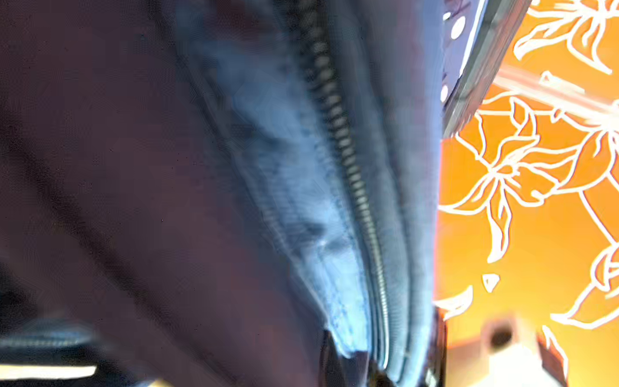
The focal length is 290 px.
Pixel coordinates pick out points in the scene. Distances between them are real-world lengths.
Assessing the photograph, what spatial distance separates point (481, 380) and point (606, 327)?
64.4cm

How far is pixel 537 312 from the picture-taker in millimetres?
681

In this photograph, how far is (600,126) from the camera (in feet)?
2.201

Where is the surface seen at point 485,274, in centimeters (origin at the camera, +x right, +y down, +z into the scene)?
(43.7, 18.6, 73.8)

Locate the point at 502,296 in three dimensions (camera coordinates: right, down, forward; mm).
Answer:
(463, 229, 715)

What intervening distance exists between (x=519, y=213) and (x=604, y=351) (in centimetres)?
29.5

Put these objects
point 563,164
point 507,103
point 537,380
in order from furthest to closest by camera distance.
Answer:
point 507,103 → point 563,164 → point 537,380

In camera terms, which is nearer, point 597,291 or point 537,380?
point 537,380

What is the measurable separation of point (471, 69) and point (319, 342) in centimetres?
41.3

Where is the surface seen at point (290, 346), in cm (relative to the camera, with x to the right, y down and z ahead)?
(-0.6, 4.1, 8.5)

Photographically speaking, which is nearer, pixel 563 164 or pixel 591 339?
pixel 591 339

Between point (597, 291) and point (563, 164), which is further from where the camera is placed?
point (563, 164)

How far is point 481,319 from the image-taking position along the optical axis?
727 mm

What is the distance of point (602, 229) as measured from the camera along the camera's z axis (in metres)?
0.648

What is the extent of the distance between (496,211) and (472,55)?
49.9 centimetres

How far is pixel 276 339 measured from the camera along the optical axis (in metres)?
0.082

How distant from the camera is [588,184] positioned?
0.669m

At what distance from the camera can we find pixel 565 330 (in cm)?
65.6

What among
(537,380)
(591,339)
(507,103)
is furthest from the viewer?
(507,103)

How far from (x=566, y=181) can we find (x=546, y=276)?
21.1 centimetres

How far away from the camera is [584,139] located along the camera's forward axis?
0.681m

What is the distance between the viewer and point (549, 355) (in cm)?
21.0

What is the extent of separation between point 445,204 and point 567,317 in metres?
0.331
